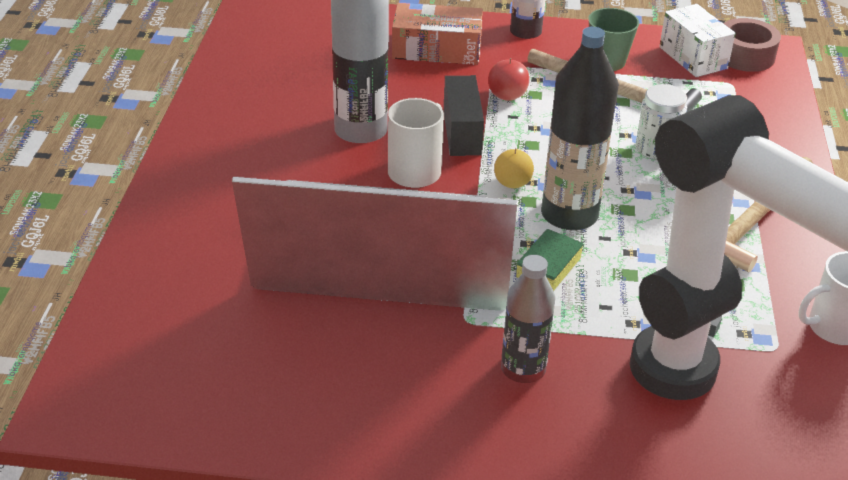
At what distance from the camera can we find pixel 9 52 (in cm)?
388.9

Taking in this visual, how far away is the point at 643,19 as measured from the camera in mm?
4157

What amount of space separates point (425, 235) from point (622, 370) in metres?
0.314

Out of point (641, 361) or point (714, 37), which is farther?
point (714, 37)

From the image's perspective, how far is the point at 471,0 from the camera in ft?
13.876

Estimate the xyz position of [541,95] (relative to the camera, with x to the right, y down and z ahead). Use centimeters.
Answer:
(20.2, -24.9, 207.2)

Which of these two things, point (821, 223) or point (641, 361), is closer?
point (821, 223)

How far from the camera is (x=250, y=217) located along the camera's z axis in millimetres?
1550

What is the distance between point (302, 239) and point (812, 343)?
69.9 cm

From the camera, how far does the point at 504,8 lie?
4192 millimetres

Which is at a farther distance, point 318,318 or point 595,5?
point 595,5

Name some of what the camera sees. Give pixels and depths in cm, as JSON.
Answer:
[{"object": "cup", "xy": [616, 33], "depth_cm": 207.5}, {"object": "laptop", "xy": [377, 242], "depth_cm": 156.3}]

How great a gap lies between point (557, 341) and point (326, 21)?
911mm

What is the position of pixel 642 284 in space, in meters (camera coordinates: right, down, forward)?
(0.270, 0.055, 1.485)

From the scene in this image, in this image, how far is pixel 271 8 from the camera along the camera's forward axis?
2280 millimetres

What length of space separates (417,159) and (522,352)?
1.414 feet

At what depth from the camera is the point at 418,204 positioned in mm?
1495

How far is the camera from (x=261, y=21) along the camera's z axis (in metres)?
2.242
